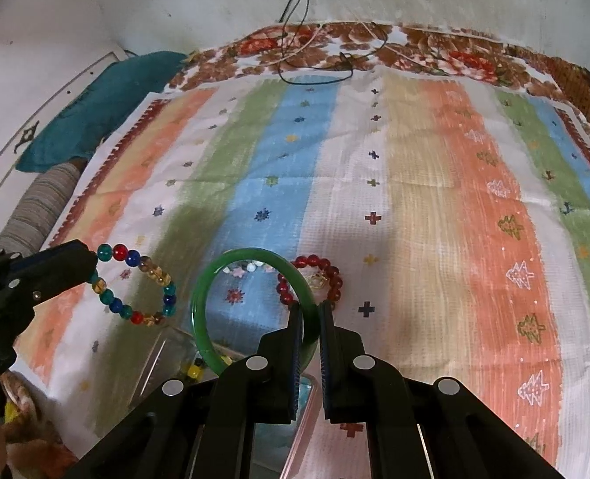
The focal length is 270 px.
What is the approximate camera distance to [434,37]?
1.857 ft

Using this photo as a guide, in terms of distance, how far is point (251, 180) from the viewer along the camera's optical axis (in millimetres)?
395

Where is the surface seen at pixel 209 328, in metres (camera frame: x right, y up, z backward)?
(-0.094, -0.095, -0.273)

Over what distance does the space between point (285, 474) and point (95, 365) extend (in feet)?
0.887

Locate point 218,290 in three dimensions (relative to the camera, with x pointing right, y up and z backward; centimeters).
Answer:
(-8.8, -5.7, -29.8)

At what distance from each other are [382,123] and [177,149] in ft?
1.315

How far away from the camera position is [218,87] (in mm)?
655

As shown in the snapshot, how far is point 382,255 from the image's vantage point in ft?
0.919

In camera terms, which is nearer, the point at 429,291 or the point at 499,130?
the point at 429,291

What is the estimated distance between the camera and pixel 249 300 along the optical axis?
0.930 ft

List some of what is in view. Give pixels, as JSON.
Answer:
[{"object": "green bangle", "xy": [210, 298]}]

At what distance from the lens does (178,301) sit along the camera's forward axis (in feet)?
0.966

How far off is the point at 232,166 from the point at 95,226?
30.0 cm

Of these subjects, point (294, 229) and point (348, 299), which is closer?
point (348, 299)

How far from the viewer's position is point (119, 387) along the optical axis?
23.4cm

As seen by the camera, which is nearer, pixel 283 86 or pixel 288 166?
pixel 288 166

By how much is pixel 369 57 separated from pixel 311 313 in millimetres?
742

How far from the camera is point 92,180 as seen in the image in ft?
1.776
